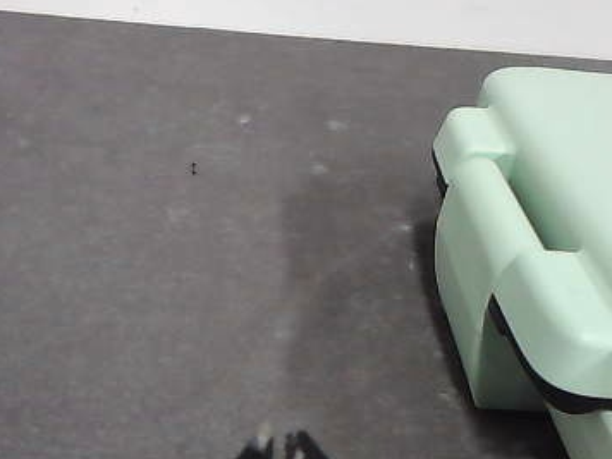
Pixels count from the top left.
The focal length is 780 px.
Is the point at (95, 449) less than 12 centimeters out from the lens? No
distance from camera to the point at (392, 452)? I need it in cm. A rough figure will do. 28
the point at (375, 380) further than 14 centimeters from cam Yes
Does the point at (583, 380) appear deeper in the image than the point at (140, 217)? No
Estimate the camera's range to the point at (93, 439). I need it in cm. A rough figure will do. 27
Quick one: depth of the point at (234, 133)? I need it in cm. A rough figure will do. 51
